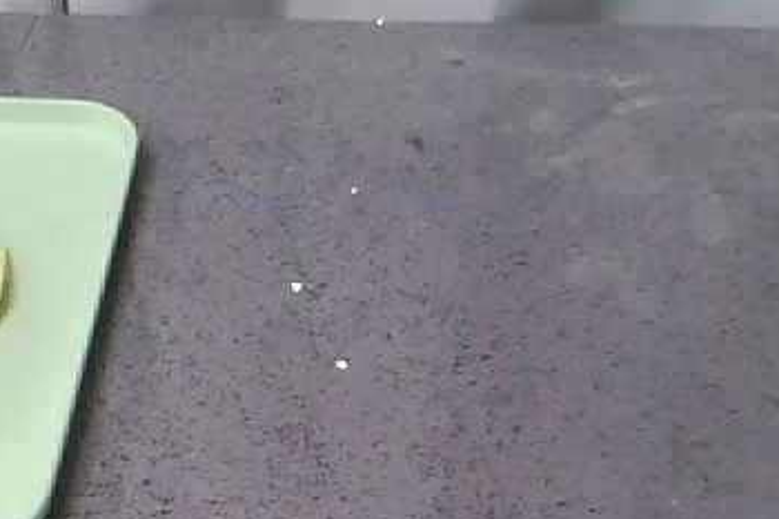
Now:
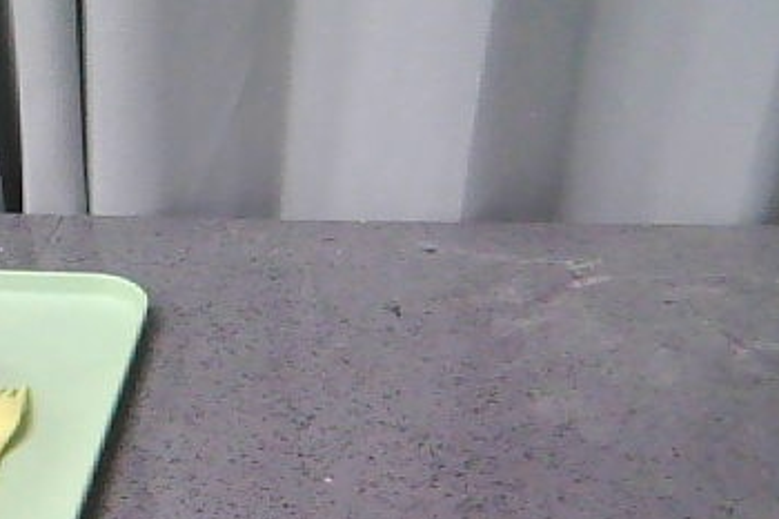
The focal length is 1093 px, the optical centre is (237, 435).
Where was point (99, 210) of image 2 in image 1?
[77, 7]
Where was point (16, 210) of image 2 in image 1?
out of view
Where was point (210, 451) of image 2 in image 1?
[212, 327]
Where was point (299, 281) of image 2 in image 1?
[308, 105]
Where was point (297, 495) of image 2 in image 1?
[307, 383]
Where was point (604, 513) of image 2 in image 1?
[641, 404]
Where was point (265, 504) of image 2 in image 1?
[273, 395]
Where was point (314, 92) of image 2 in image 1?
out of view
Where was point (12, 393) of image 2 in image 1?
out of view
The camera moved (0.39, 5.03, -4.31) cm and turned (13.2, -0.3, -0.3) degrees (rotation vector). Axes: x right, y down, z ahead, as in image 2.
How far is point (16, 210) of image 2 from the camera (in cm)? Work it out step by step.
Match in image 1: out of view, so can't triangulate
Depth ≈ 71.1 cm
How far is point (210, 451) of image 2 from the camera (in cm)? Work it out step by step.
Match in image 1: (212, 327)
Lens distortion: small
Without the rotation = (212, 327) rotated by (-13.2, 0.3, 0.3) degrees = (218, 580)
Shift in y = 580 − 451 = 129 px
Pixels from centre = 580 − 435 = 145 px
Depth = (focal length × move down − pixels from centre × move ahead) ÷ shift = (1093 × 5.03 − 145 × (-4.31)) ÷ 129 = (5497.79 − (-624.95)) ÷ 129 = 6122.74 ÷ 129 = 47.5 cm
